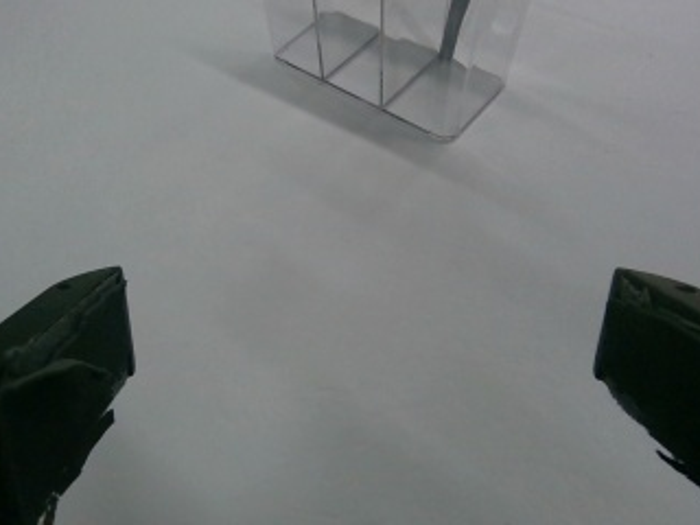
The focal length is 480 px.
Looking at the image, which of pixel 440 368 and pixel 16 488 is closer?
pixel 16 488

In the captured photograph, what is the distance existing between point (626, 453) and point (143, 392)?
0.582ft

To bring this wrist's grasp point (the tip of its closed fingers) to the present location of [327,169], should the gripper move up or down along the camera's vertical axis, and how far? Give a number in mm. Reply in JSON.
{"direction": "up", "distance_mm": 53}

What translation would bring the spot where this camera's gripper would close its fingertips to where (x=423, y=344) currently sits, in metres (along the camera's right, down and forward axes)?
(0.028, 0.026, 0.078)

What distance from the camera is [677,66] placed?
0.265m

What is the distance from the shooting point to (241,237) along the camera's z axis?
221mm

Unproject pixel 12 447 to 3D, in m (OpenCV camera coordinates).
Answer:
(-0.042, 0.023, 0.056)

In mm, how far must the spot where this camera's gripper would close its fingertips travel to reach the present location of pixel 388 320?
87

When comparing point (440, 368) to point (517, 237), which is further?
point (517, 237)

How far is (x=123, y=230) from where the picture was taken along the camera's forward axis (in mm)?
227

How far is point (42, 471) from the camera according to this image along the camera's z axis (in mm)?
62

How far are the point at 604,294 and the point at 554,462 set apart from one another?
0.072 metres

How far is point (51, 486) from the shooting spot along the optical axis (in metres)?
0.064

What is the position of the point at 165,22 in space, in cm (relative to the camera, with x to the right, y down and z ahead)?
(-12.6, -16.4, 31.5)

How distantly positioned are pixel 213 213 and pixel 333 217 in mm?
60

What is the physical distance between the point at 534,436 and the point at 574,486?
0.061ft

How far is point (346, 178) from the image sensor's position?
237 mm

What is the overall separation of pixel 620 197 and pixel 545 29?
0.126 m

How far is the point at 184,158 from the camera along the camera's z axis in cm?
25.0

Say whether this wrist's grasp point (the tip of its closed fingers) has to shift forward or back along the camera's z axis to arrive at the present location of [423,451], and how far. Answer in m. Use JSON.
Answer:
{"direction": "forward", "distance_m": 0.057}

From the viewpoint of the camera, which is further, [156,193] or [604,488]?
[156,193]

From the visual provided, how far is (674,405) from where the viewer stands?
7.6 centimetres

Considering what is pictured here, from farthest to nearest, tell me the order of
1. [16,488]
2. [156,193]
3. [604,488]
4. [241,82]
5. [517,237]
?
[241,82] → [156,193] → [517,237] → [604,488] → [16,488]

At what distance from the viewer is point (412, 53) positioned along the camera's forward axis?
215 millimetres

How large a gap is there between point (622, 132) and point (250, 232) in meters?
0.189

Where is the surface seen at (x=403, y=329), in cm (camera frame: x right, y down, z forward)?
(2.1, 2.7, 19.4)

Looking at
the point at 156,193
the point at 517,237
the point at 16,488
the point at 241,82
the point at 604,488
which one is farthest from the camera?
the point at 241,82
